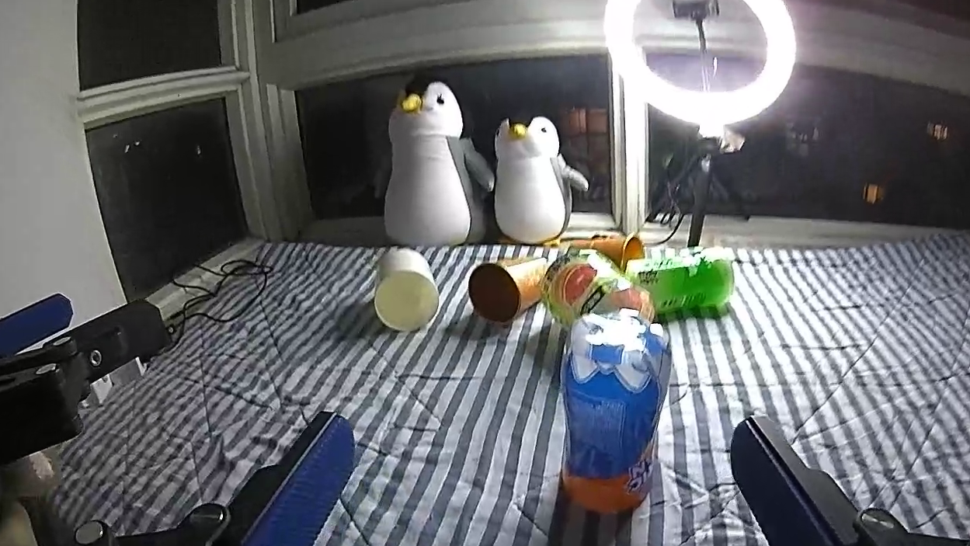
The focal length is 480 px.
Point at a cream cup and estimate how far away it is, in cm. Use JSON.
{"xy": [405, 291], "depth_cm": 51.8}
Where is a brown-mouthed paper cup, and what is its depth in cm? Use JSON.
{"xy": [508, 291], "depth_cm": 51.8}
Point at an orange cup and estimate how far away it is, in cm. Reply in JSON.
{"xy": [620, 246], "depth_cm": 56.3}
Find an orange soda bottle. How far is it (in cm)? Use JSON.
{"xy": [617, 412], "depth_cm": 25.7}
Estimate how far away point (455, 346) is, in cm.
50.0
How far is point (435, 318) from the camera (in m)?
0.557
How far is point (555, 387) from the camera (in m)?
0.429
